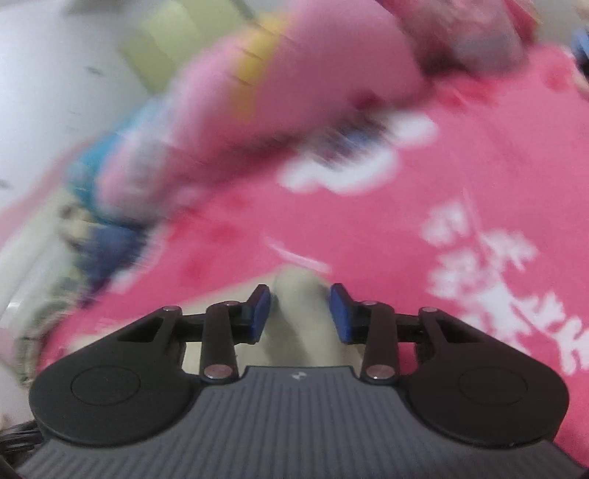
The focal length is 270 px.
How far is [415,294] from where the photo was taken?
0.165 metres

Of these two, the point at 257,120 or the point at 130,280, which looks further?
the point at 130,280

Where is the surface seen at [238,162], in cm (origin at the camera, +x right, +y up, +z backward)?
(-12.6, 14.1, -55.2)

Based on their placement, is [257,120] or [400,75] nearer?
[400,75]

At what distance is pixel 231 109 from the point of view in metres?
0.415

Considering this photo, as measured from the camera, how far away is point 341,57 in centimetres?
33.0

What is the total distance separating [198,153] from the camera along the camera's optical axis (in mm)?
509

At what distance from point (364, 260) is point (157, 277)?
41.3cm

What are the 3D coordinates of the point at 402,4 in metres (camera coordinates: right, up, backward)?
(0.169, 0.366, -0.311)

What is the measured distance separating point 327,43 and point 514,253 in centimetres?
34.3

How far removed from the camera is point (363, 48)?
0.320 metres

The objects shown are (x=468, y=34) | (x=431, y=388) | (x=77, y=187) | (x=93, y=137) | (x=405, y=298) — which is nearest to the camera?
(x=431, y=388)

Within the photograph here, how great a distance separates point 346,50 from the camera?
32.4cm

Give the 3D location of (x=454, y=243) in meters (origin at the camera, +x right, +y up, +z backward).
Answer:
(0.111, -0.009, -0.174)

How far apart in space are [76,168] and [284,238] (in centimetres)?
116.4

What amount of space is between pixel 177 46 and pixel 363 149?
2228 millimetres

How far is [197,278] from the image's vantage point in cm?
37.0

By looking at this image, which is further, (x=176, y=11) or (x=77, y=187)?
(x=176, y=11)

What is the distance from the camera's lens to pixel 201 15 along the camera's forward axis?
1574mm

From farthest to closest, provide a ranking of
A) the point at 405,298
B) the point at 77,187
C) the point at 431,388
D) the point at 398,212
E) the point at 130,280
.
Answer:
the point at 77,187 → the point at 130,280 → the point at 398,212 → the point at 405,298 → the point at 431,388

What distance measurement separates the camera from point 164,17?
1549mm

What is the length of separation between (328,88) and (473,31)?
26.0 centimetres

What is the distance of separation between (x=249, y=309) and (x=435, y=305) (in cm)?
11.6
